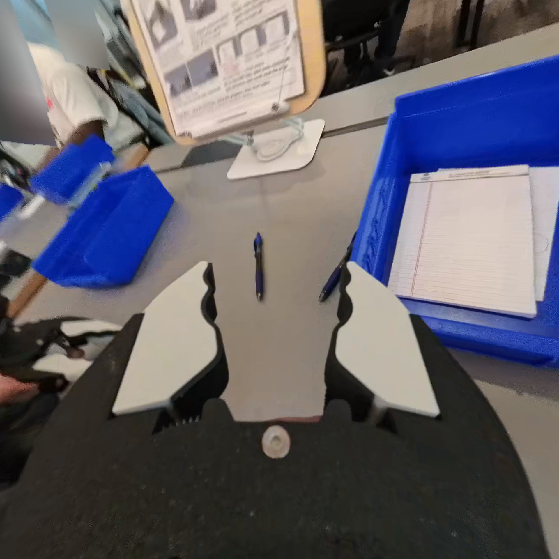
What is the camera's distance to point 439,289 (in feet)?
0.850

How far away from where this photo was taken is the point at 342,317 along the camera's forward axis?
100 mm

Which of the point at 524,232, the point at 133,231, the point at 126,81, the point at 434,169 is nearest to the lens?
the point at 524,232

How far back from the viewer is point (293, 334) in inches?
12.19

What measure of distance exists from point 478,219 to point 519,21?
241.2cm

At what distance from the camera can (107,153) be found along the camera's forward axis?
37.75 inches

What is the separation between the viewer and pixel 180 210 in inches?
23.54

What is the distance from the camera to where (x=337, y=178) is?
16.85 inches

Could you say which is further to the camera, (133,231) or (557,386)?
(133,231)

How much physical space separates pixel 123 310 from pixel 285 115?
478 mm

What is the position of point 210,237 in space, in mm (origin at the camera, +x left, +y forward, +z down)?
(143, 489, -88)

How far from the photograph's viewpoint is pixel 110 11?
0.894m

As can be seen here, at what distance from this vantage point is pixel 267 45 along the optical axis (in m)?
0.347

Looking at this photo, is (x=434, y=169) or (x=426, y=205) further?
(x=434, y=169)

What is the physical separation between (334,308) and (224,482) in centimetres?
27.4

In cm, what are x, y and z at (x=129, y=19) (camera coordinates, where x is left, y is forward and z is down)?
(26.3, 41.2, -45.8)

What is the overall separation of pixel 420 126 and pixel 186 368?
0.410 metres
